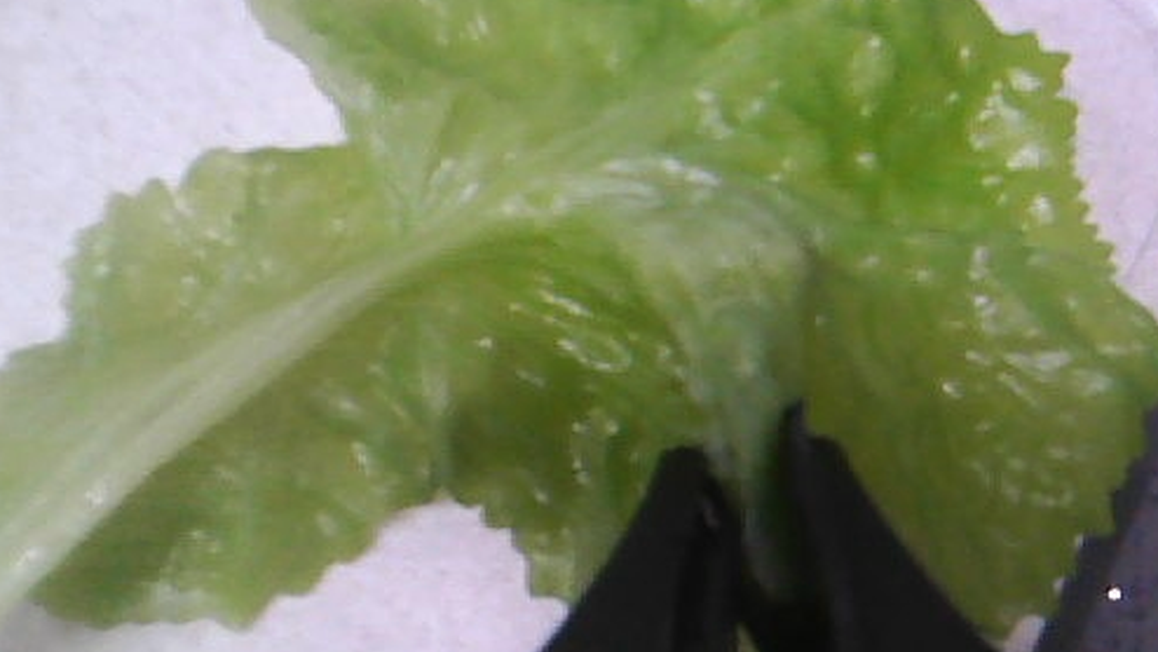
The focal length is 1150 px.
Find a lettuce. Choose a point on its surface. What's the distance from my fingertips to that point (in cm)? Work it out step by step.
Where the fingertips would meet: pixel (763, 536), depth ≈ 11.7 cm
Lettuce: pixel (659, 188), depth ≈ 14.1 cm
Forward = object depth − fingertip depth = 14.1 − 11.7 = 2.4 cm
Right of the fingertips ≈ -1.2 cm
Down from the fingertips ≈ -3.6 cm
Total distance = √(forward² + right² + down²) = √(2.4² + (-1.2)² + (-3.6)²) = 4.5 cm
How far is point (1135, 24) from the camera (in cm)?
20.1
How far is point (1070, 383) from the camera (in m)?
0.144
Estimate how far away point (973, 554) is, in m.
0.141
